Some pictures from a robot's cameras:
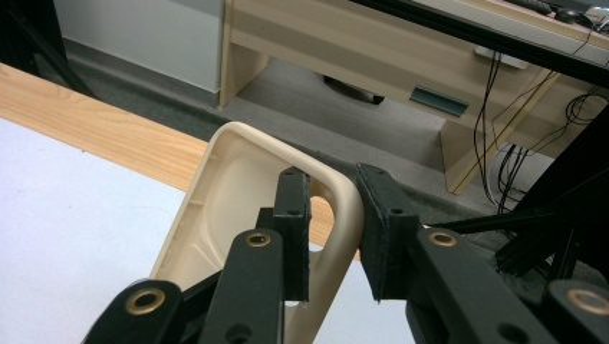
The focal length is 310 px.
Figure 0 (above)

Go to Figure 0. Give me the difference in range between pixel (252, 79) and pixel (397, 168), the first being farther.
Something like 0.27 meters.
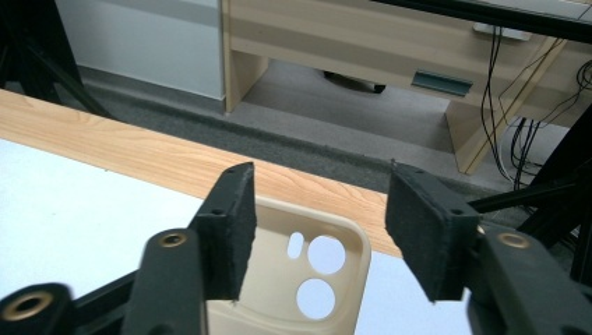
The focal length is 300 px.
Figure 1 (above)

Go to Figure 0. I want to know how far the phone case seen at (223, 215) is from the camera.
Roughly 0.13 meters from the viewpoint.
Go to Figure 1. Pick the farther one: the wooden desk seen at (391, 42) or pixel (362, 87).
Pixel (362, 87) is the farther one.
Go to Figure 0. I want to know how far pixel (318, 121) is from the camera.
Close to 1.65 meters.
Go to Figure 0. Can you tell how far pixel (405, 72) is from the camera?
1.18 meters, roughly.
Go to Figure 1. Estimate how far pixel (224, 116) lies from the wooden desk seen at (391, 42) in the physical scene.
Around 0.85 meters, point to point.
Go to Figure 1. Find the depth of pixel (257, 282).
It's 0.15 meters away.
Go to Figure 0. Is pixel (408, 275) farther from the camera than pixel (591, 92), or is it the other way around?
That's pixel (591, 92).
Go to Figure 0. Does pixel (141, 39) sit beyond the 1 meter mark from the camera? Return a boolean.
True
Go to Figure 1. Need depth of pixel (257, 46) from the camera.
Depth: 1.29 meters.
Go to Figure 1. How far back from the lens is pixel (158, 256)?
Close to 0.06 meters.
